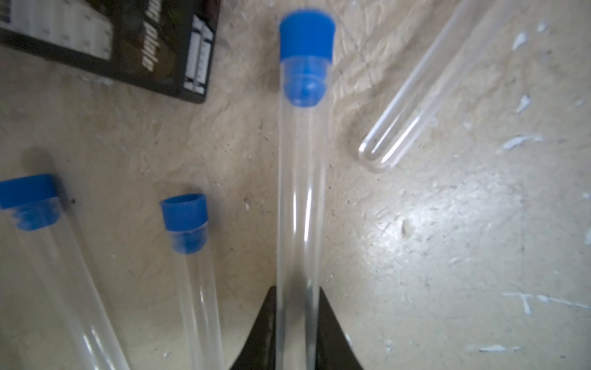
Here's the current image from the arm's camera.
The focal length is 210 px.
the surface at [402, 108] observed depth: 3.0 in.
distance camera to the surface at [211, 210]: 3.6 in.
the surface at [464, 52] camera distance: 2.8 in.
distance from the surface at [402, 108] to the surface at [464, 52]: 1.0 in.
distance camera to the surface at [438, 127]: 3.1 in.
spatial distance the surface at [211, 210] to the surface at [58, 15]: 2.9 in.
